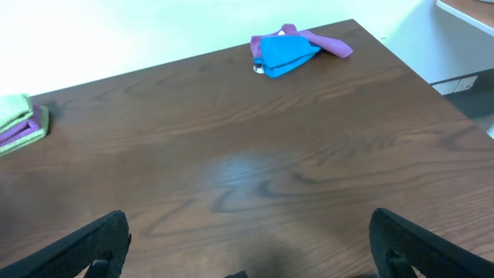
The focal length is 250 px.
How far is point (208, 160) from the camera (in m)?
0.559
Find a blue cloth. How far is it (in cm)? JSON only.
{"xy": [287, 50], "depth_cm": 69.5}
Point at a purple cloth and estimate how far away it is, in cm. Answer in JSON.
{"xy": [332, 45], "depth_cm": 70.6}
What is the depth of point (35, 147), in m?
0.664
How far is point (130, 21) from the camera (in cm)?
74.6
